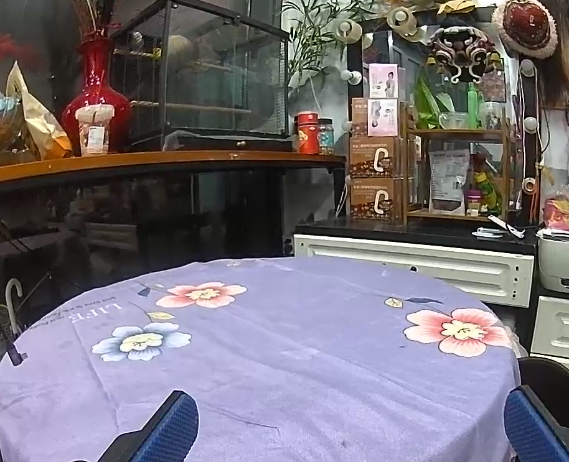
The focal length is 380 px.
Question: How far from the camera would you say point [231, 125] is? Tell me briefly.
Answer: Roughly 1383mm.

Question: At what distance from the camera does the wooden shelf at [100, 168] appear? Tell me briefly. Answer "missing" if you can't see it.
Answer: About 776mm.

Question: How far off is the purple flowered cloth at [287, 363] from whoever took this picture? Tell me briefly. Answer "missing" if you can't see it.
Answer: 404mm from the camera.

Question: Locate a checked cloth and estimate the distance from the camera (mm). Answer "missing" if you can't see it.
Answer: missing

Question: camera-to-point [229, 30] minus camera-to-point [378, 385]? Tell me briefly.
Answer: It's 944mm farther away.

